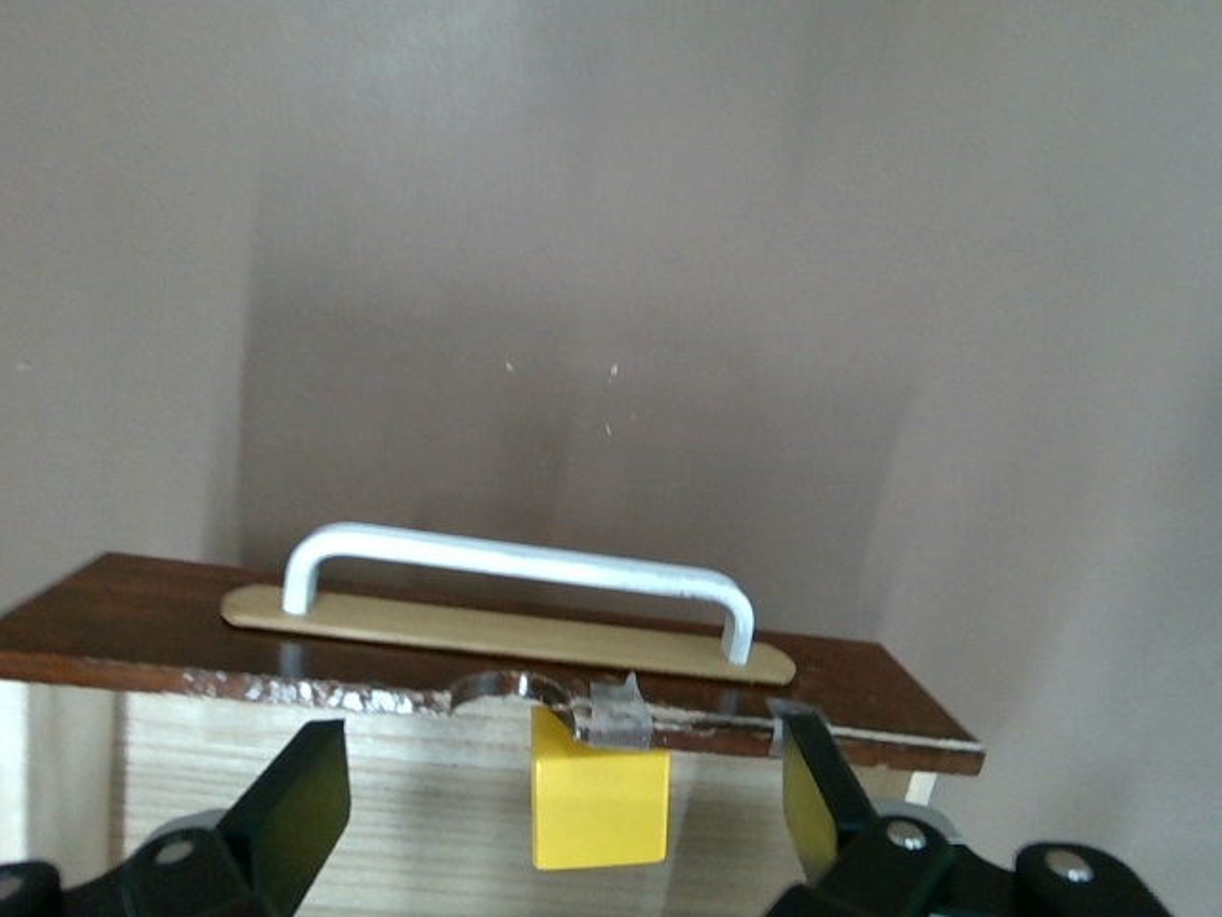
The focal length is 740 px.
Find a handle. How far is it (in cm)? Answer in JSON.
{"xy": [340, 539], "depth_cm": 24.4}
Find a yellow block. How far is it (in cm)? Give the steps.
Position in the image: (600, 801)
Opposite edges: (533, 787), (666, 791)
Size in the image = √((666 − 533)² + (791 − 787)²) = 133 px
True size ≈ 4.6 cm
Depth = focal length × true size ÷ size in the image = 740 × 4.6 ÷ 133 = 25.6 cm
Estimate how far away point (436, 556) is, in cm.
24.7
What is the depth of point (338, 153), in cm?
34.2
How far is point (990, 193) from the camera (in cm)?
38.1
